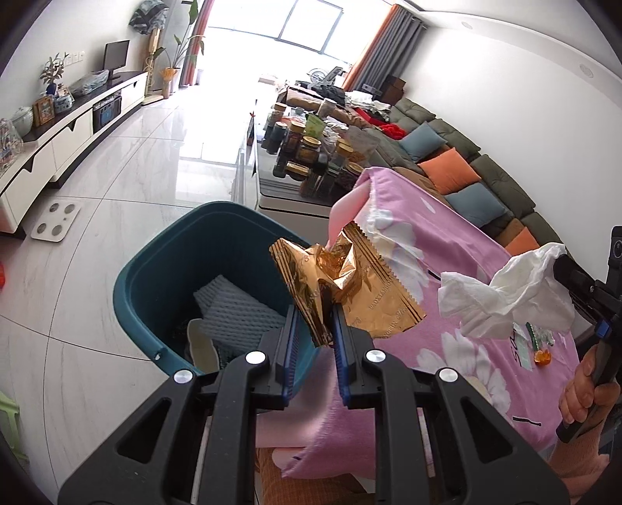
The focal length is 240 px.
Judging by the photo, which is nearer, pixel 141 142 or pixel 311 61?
pixel 141 142

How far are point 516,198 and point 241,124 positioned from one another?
2.475 metres

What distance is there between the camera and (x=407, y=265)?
230 mm

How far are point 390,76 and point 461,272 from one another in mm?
3572

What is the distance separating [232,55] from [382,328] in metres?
4.612

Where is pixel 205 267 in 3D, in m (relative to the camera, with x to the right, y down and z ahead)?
(-0.138, 0.025, 0.277)

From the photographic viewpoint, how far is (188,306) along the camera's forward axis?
0.913 ft

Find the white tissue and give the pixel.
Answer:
(501, 295)

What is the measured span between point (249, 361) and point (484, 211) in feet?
5.790

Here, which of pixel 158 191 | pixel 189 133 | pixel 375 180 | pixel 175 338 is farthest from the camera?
pixel 189 133

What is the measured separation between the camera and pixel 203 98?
2222 mm

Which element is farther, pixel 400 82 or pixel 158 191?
pixel 400 82

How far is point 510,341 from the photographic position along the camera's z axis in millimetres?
235

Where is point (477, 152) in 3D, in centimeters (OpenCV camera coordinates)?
(145.4, -86.4, 164.5)

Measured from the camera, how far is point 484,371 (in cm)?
17.7

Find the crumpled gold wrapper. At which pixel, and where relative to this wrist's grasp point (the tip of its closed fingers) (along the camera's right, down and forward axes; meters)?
(341, 286), offset (0.012, -0.017, -0.023)

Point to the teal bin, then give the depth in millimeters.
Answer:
[162,264], 206 millimeters

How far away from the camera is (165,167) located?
3.920 ft

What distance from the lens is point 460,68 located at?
1.778 metres

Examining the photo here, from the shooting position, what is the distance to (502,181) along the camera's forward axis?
1.374 meters

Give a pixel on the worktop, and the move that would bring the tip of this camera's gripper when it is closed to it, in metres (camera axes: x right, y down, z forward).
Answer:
(447,248), offset (0.175, -0.034, 0.153)
